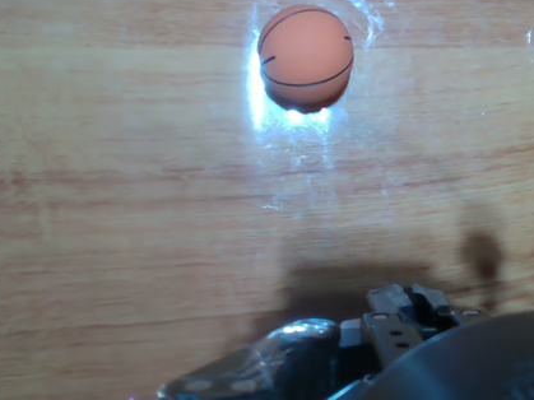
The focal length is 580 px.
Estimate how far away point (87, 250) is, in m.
0.390
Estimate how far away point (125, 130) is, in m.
0.389
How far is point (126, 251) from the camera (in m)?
0.391
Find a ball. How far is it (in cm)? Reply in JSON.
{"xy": [303, 45], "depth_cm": 33.3}
